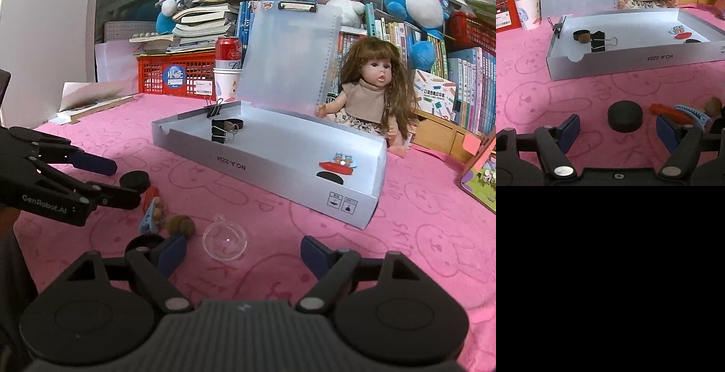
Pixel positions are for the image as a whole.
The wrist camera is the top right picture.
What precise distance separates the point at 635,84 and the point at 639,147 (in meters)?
0.09

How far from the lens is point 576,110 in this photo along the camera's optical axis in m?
0.19

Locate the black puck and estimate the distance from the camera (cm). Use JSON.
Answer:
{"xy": [625, 119], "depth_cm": 16.5}

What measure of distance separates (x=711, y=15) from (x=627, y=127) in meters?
0.55

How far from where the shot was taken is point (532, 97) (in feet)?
0.70

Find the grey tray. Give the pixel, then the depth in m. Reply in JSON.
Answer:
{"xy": [639, 64], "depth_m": 0.238}

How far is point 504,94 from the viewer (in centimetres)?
21.7

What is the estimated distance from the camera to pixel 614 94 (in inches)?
8.31

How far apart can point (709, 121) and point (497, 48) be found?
42.4cm

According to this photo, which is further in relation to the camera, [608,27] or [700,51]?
[608,27]

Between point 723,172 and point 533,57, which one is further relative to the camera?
point 533,57

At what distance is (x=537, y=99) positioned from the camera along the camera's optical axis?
20.9cm

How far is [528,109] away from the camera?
0.640 feet

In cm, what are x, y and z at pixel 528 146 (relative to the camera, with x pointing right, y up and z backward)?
(-4.5, -3.0, -9.1)

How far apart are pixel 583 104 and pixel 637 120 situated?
0.216 ft

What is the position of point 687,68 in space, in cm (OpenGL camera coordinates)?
(10.9, 3.5, -24.6)

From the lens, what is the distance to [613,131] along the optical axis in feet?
0.55

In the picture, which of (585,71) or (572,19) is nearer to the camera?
(585,71)

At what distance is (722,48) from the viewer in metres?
0.24
